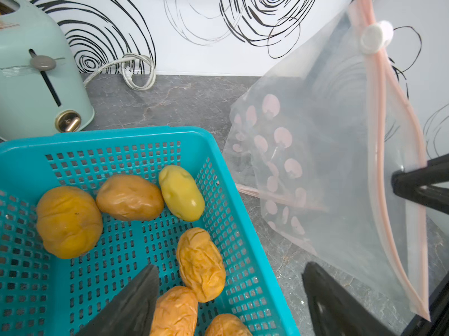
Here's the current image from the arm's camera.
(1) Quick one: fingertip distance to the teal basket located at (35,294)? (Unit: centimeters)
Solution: 24.9 centimetres.
